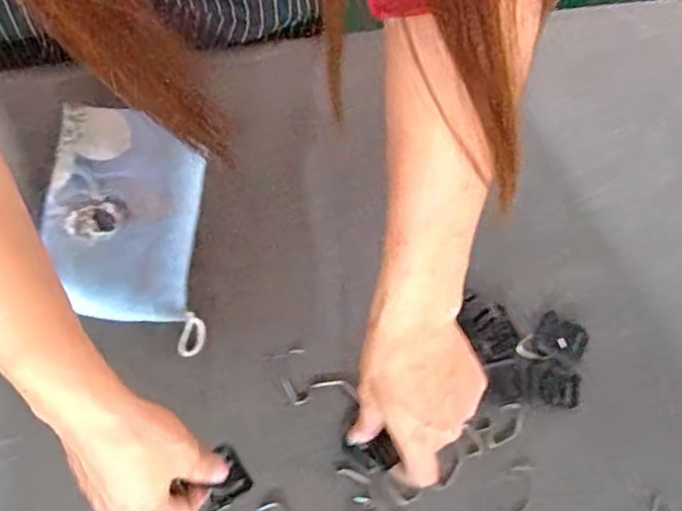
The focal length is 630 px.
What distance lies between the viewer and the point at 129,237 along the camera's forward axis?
1.484ft

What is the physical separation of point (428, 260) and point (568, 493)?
0.745ft

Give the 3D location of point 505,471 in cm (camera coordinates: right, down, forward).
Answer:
(11.4, 15.2, 45.2)

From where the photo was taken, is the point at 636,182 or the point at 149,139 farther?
the point at 636,182

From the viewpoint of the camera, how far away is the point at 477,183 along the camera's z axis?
1.053 feet

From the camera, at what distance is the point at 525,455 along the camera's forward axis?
455 mm

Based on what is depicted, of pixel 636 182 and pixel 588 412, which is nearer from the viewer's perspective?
pixel 588 412

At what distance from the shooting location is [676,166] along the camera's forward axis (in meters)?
0.55

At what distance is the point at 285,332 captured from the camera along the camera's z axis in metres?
0.47

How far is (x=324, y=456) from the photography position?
0.45 meters

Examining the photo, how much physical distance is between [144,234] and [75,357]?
15.7 cm

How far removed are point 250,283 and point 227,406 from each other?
0.298ft

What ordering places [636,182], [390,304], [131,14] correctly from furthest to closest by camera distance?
[636,182] > [131,14] > [390,304]

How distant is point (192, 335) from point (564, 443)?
0.909 ft

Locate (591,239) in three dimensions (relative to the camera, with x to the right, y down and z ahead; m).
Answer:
(0.192, -0.013, 0.497)

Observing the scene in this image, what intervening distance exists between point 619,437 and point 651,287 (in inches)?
4.55

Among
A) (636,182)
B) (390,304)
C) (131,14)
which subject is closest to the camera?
(390,304)

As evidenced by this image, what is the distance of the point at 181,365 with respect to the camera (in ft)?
1.50

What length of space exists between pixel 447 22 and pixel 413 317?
0.16 meters

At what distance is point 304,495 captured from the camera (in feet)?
1.45

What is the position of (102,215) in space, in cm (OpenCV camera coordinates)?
(-17.5, -3.0, 45.4)

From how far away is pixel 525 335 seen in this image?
0.47 meters
